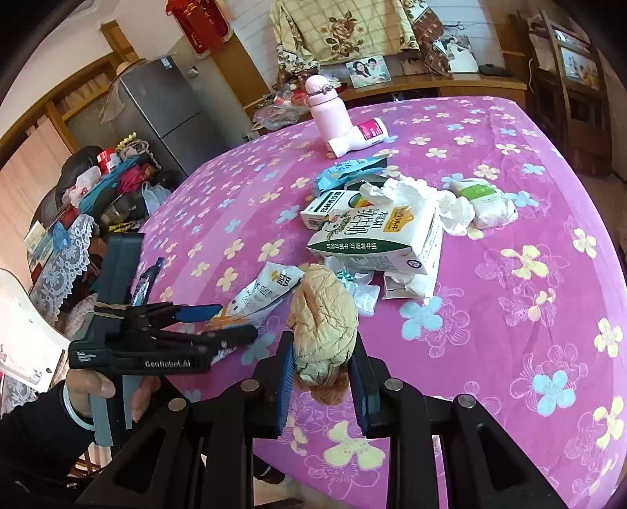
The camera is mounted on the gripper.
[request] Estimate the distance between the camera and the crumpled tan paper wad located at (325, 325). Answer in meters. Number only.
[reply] 0.100
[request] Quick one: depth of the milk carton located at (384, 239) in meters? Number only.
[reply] 0.165
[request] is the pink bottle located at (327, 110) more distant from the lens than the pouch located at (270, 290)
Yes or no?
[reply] Yes.
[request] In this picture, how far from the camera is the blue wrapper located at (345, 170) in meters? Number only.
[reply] 0.288
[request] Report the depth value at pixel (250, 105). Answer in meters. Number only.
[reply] 1.628
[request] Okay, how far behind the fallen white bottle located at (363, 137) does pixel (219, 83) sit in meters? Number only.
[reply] 1.101
